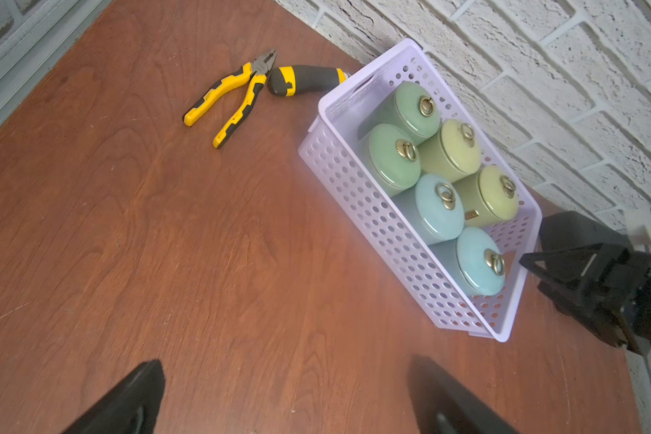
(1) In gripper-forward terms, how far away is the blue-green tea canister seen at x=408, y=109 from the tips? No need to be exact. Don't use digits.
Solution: thirty-one centimetres
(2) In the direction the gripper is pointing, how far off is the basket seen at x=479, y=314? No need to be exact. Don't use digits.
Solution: seventeen centimetres
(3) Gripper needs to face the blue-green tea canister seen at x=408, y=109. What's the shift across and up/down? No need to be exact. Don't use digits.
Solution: right: sixteen centimetres, up: five centimetres
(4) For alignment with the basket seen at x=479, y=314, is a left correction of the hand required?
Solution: no
